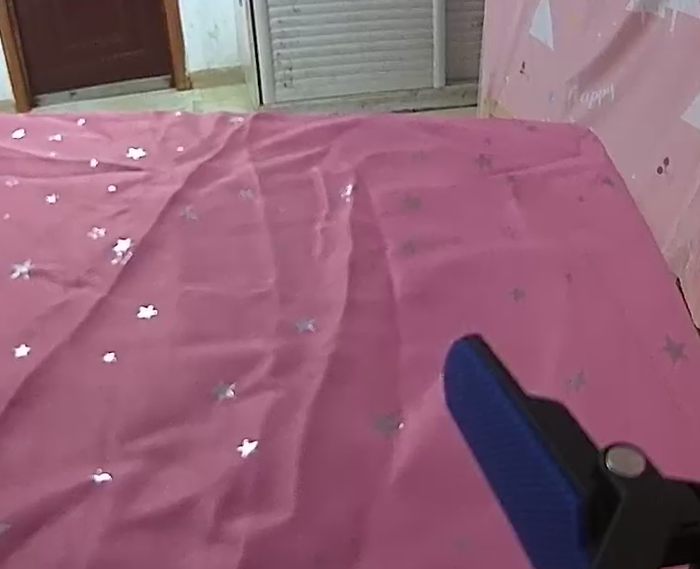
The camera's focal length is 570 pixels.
1. Tell me the distance from the camera to the spot at pixel (458, 446).
(1) 9.9 centimetres
(2) 17.7 centimetres
2
2. 60 centimetres — is the spot at pixel (329, 127) closer than that to the camera?
(1) No
(2) Yes
2
3. What distance is there between the spot at pixel (329, 127) and the spot at pixel (571, 447)?
(1) 30.9 centimetres
(2) 18.4 centimetres
1
4. What depth would a depth sensor at the camera report for the spot at pixel (348, 237)?
(1) 130.4 centimetres
(2) 45.6 centimetres
(3) 77.1 centimetres
(4) 27.0 centimetres
4
5. The spot at pixel (571, 447) is how far from the camera?
(1) 4.7 centimetres
(2) 8.4 centimetres
2
